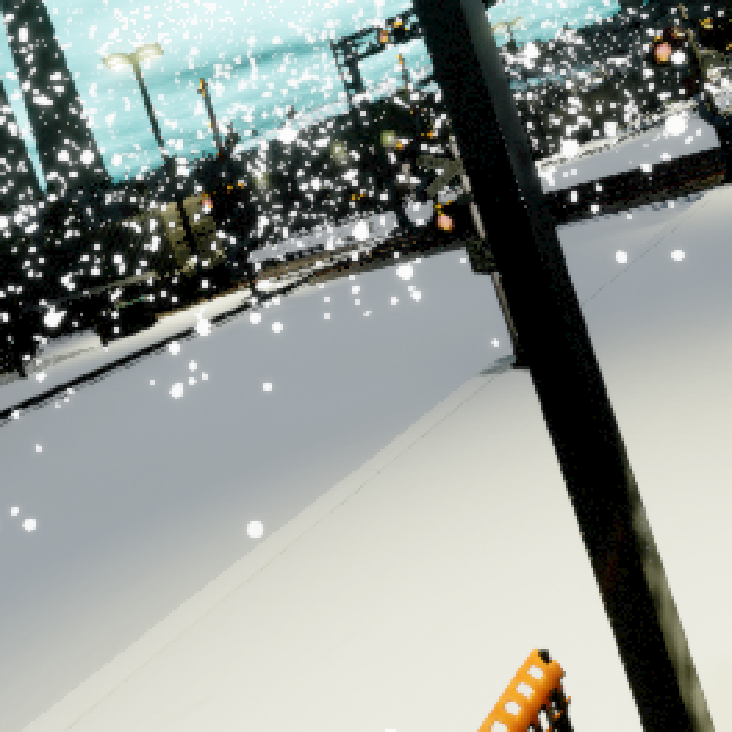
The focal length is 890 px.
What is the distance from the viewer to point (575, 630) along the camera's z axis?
5338 mm

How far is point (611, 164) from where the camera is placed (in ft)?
133

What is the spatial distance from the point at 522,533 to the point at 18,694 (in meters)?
4.20

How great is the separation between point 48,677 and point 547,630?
4.42 meters

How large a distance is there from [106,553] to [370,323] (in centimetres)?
981

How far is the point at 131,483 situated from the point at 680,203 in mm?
14904

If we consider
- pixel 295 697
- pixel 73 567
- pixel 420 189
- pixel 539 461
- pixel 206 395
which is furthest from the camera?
pixel 420 189

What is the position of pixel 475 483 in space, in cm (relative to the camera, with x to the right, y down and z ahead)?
(94, 92, 791)

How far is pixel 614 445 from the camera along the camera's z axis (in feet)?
10.3

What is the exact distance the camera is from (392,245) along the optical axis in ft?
106

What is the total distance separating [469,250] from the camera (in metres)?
10.8

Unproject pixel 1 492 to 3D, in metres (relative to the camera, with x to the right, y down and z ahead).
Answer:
(-5.77, 1.81, 15.25)

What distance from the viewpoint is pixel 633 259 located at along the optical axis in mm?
14890

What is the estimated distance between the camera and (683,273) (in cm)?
1283

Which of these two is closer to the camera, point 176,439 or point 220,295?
point 176,439

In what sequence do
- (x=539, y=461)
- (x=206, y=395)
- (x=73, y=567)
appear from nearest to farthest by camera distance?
(x=539, y=461), (x=73, y=567), (x=206, y=395)

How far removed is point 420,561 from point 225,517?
12.6 ft

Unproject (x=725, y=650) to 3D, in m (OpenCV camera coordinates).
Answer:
(1.78, 1.33, 4.73)

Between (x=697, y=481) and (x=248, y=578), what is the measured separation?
355 centimetres

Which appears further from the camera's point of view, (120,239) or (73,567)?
(120,239)

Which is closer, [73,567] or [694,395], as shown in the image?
[694,395]

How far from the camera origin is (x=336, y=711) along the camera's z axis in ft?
17.9

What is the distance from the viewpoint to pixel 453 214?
10632 millimetres
